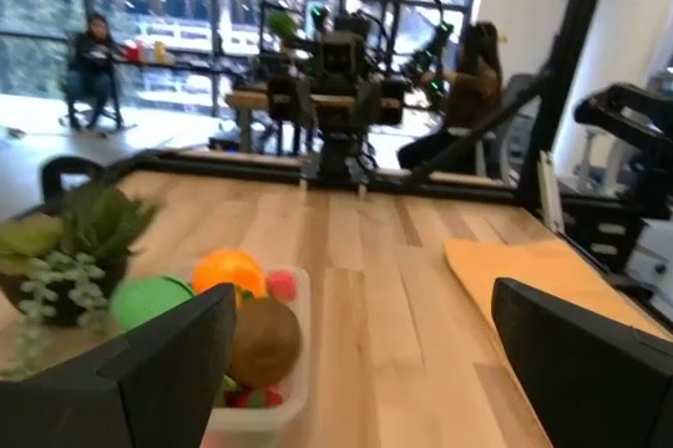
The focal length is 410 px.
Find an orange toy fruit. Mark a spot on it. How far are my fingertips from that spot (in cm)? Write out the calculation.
Where the fingertips would meet: at (363, 298), depth ≈ 11.0 cm
Orange toy fruit: at (228, 266), depth ≈ 28.4 cm
Forward = object depth − fingertip depth = 28.4 − 11.0 = 17.4 cm
Right of the fingertips ≈ -7.8 cm
Down from the fingertips ≈ 0.8 cm
Straight-line distance = √(forward² + right² + down²) = √(17.4² + (-7.8)² + 0.8²) = 19.1 cm
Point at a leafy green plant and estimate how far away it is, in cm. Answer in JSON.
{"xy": [26, 238], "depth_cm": 31.8}
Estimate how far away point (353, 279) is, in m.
0.459
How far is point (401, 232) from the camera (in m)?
0.599
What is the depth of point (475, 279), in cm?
45.9
